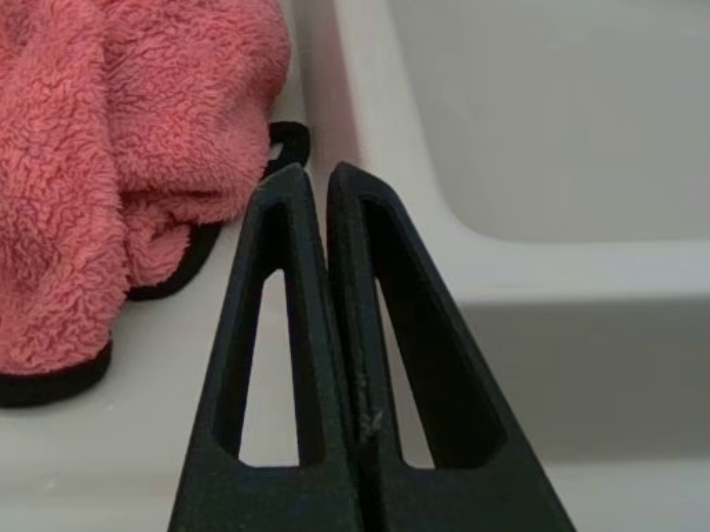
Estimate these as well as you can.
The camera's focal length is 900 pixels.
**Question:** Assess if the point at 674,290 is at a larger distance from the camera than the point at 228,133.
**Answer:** Nope.

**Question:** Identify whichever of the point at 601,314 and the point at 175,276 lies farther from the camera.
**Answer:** My answer is the point at 175,276.

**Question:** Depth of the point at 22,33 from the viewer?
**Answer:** It's 21.4 cm away.

